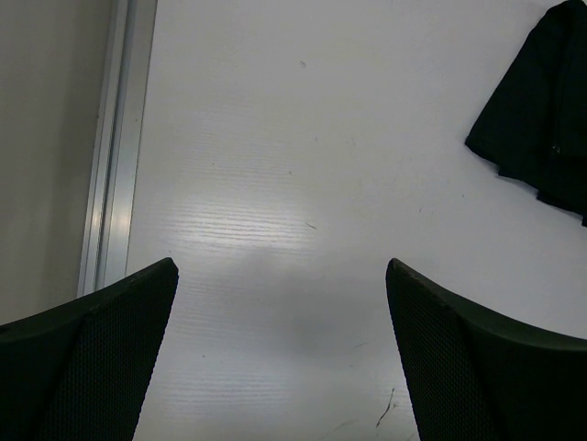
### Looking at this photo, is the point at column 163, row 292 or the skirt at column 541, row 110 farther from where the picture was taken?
skirt at column 541, row 110

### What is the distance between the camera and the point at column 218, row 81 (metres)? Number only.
0.36

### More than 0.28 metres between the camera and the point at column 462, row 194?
Yes

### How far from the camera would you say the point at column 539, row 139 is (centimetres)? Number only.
38

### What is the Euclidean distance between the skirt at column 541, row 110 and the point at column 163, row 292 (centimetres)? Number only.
43

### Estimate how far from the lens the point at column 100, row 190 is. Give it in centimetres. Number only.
35

